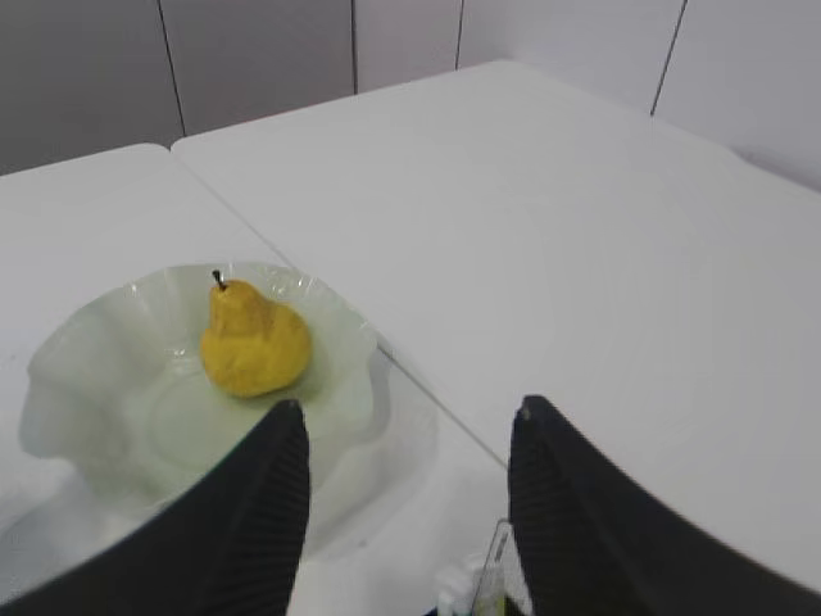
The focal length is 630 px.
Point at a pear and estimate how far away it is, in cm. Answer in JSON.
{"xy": [253, 343], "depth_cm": 41.9}
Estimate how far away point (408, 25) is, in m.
1.237
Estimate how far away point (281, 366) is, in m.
0.429
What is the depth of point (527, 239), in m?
0.631
